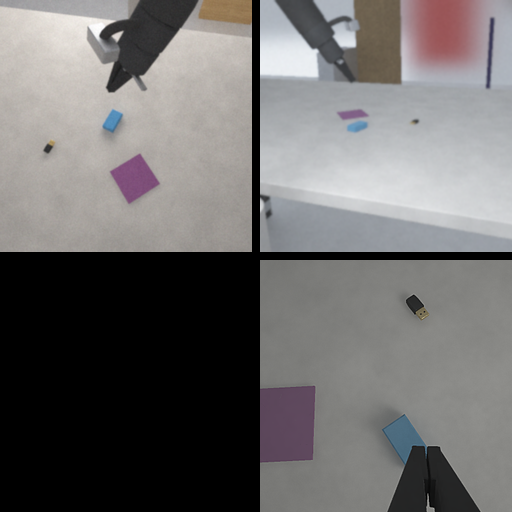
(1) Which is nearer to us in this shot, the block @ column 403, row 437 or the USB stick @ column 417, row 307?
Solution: The block is in front.
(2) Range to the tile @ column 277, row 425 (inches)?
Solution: I'd estimate 10.3 inches.
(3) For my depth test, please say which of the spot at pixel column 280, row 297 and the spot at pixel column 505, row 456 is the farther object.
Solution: That would be the spot at pixel column 280, row 297.
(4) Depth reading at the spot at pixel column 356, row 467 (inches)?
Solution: It's 9.7 inches away.
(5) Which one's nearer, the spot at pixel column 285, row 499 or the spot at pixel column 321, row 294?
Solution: Should be the spot at pixel column 285, row 499.
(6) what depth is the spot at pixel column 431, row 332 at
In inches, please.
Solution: The camera is 10.9 inches from the spot at pixel column 431, row 332.
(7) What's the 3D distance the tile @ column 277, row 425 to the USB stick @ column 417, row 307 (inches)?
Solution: The distance is about 8.2 inches.
